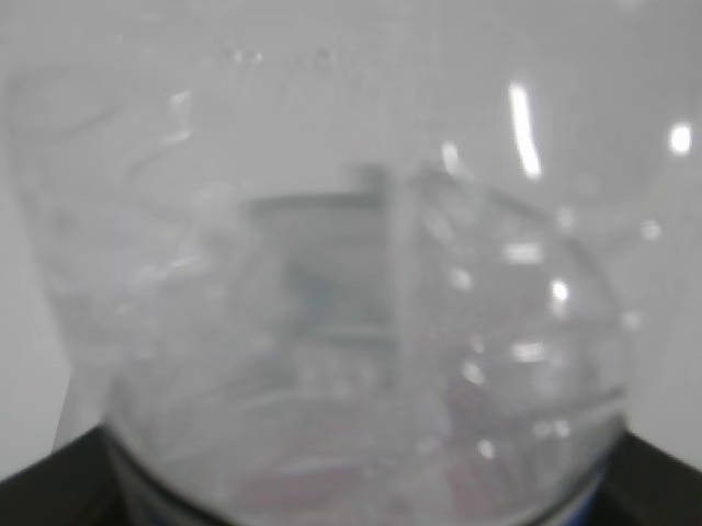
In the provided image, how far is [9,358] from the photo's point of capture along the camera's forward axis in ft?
1.275

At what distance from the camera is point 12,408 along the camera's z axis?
0.388 meters

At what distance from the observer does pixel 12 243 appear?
0.389 metres

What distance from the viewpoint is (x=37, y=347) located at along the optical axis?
40.9 cm
